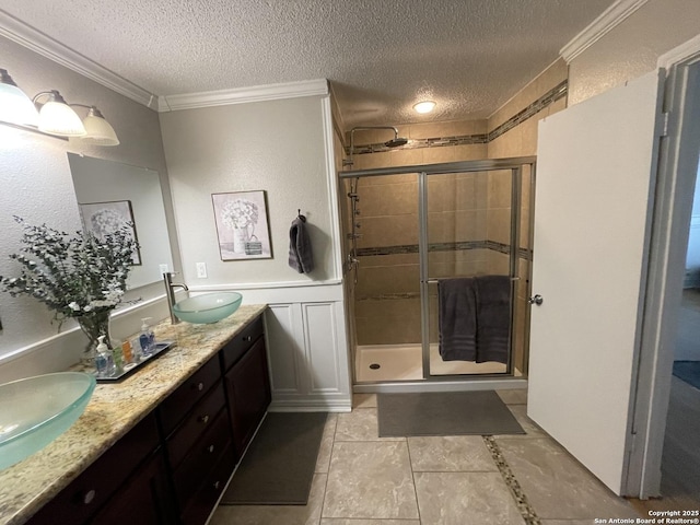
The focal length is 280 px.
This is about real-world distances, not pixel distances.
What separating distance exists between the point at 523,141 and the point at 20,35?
292cm

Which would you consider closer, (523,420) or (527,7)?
(527,7)

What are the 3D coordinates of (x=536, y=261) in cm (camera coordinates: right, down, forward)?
(117, 0, 176)

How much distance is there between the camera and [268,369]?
7.01 feet

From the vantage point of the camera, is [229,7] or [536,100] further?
[536,100]

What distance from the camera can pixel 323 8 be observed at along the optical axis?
1205 mm

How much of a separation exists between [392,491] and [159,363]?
4.38 ft

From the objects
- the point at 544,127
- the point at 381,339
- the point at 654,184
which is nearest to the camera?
the point at 654,184

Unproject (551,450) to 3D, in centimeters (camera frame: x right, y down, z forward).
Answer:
(121, 113, 169)

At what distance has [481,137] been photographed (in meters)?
2.88

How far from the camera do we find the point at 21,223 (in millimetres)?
1172

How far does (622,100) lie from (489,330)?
165 centimetres

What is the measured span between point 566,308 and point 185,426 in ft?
6.54

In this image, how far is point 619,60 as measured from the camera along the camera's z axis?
1354mm

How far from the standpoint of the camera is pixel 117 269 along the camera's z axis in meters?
1.32

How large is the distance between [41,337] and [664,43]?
2881 millimetres

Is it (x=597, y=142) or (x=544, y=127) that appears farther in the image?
(x=544, y=127)

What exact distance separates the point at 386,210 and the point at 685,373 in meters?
2.83

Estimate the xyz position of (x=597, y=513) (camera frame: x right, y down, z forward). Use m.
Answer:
(1.17, 1.18, 1.32)

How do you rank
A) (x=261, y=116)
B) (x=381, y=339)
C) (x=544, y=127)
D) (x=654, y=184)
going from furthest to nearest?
(x=381, y=339), (x=261, y=116), (x=544, y=127), (x=654, y=184)

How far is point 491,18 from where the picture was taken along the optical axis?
1.33 metres

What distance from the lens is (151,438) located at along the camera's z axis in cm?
101

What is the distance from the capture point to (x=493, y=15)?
1315mm
